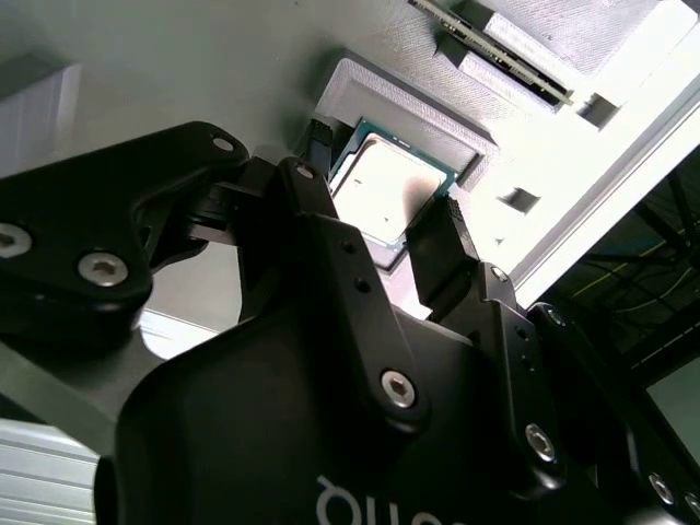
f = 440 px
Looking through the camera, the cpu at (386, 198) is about 14.7 cm away.
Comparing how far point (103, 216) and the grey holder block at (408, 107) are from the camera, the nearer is point (103, 216).
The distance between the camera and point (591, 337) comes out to 128.6 cm.
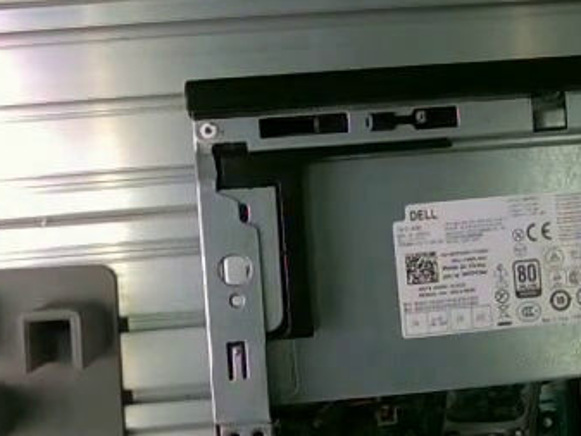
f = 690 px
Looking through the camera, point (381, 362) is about 21.8 cm away.
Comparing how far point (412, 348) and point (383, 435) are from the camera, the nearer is point (412, 348).
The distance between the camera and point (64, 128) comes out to 37.0 cm.
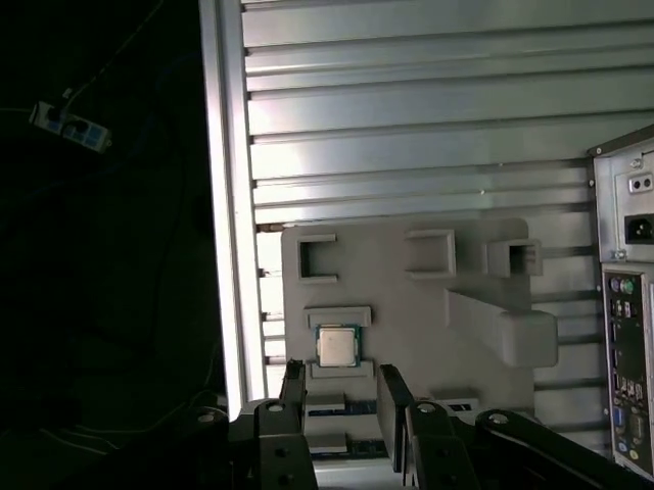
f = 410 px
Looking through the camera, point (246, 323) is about 36.7 cm away.
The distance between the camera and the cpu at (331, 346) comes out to 34.6 cm.
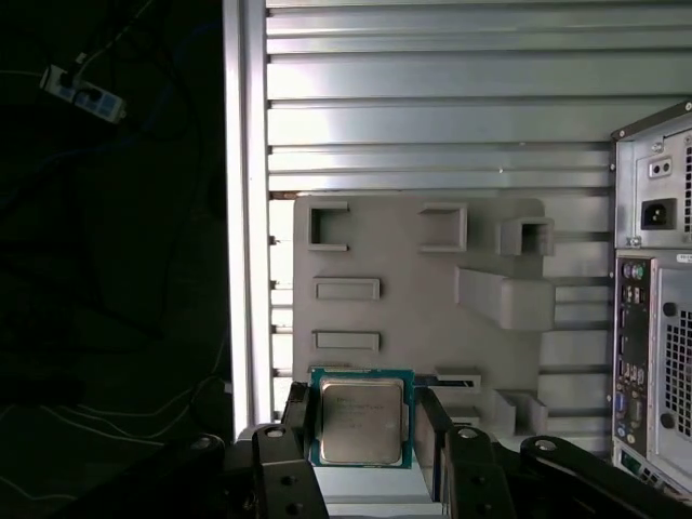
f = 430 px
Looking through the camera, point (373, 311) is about 37.6 cm away.
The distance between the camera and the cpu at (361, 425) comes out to 15.5 cm.
